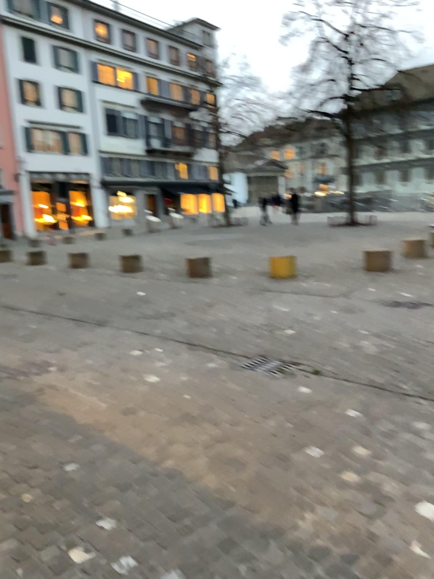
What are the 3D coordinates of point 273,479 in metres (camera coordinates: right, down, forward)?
(0.30, 1.02, 2.52)

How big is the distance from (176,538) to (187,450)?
0.82m

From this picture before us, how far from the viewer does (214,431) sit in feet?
10.3

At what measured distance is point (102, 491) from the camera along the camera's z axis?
8.13ft

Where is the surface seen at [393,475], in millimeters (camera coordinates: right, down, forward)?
(916, 991, 2500)

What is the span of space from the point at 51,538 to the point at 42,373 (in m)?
2.51

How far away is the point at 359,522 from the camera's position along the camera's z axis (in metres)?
2.14

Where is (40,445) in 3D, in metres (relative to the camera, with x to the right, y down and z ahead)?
(-1.10, 1.01, 3.02)

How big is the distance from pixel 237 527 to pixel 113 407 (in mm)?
1697

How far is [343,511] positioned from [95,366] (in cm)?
297

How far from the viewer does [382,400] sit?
349cm

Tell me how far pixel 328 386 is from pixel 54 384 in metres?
2.29

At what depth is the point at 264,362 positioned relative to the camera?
179 inches

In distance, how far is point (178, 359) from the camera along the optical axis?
4.74m

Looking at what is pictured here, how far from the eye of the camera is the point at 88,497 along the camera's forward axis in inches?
95.4

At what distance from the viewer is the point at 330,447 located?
2.83m

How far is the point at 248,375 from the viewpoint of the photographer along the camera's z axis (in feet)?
13.8
